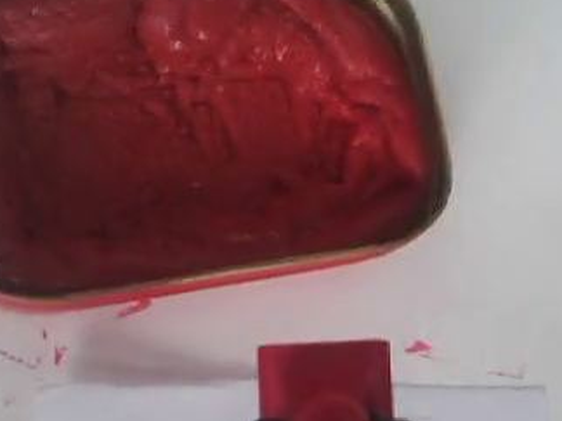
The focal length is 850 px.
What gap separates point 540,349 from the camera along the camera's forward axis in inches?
10.02

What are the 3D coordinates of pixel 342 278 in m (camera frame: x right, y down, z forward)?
(0.018, 0.019, 0.244)

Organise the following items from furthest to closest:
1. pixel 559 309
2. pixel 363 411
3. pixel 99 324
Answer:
1. pixel 559 309
2. pixel 99 324
3. pixel 363 411

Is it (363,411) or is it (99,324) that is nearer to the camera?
(363,411)

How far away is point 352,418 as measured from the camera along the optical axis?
108mm

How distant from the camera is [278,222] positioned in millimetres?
232

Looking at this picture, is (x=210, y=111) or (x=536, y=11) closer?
(x=210, y=111)

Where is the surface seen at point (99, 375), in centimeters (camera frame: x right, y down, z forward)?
(-4.6, 4.2, 21.7)

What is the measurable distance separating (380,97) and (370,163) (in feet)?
0.07

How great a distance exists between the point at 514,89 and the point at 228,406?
14.2cm

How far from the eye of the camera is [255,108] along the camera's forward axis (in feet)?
0.80

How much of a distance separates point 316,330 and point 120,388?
0.06 meters

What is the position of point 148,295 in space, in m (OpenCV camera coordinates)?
(-0.032, 0.021, 0.207)

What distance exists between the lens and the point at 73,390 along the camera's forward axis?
21.4 centimetres

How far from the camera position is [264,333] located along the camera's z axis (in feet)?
0.76

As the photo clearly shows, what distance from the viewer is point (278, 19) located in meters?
0.25

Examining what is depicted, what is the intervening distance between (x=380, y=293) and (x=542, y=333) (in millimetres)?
53

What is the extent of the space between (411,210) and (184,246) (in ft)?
0.22

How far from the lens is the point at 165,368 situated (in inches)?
8.74

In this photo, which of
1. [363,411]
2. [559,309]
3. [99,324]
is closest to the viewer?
[363,411]

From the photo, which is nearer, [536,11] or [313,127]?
[313,127]

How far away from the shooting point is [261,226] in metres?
0.23

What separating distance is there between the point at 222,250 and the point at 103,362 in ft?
0.14
